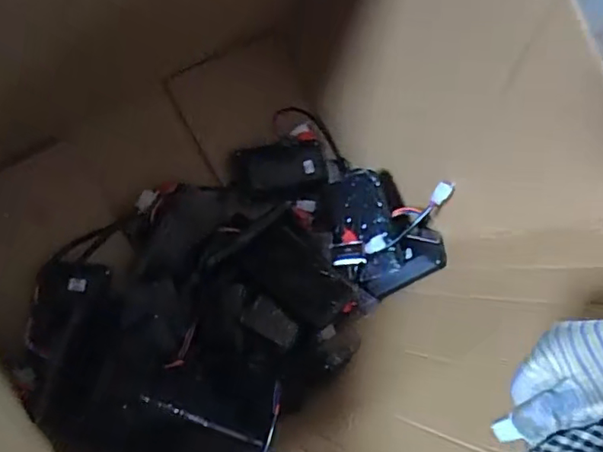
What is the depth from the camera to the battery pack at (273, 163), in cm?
96.3
